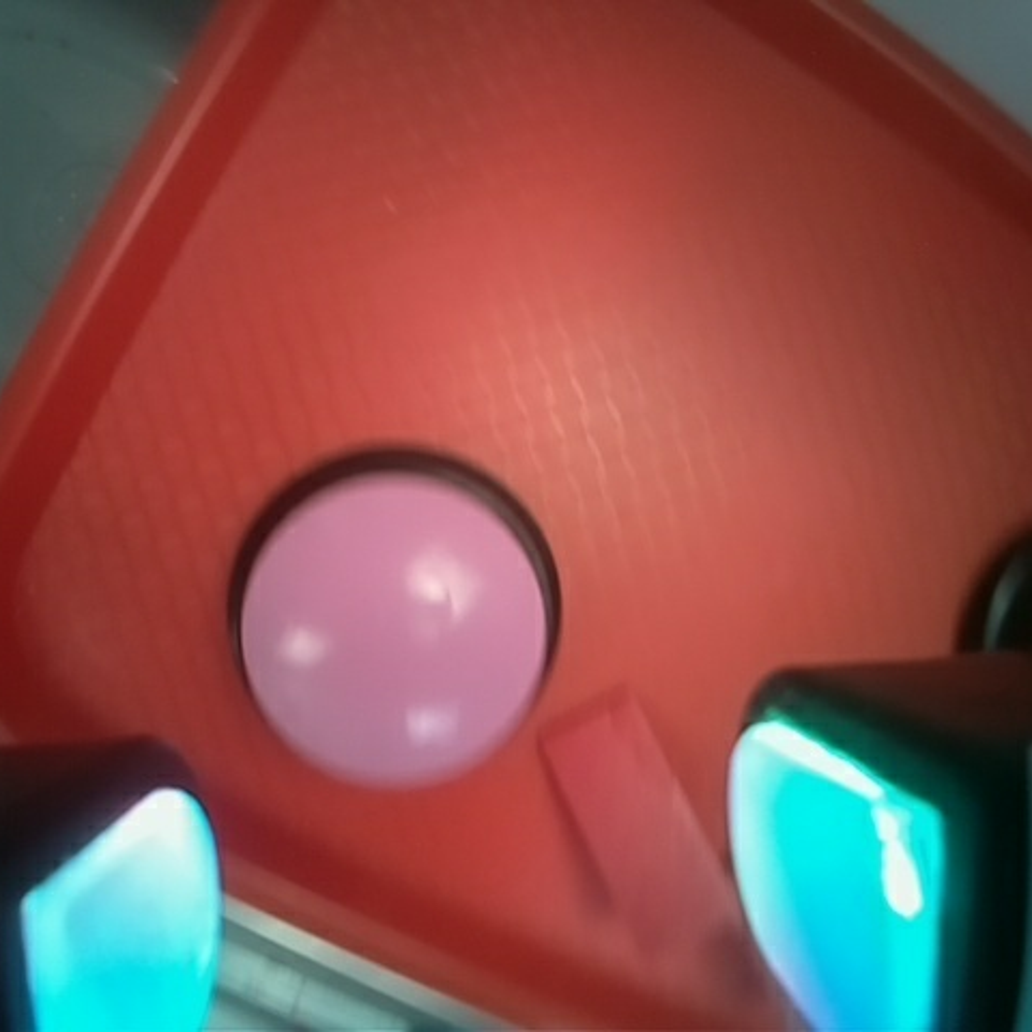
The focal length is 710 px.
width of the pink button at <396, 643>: 7.0cm.
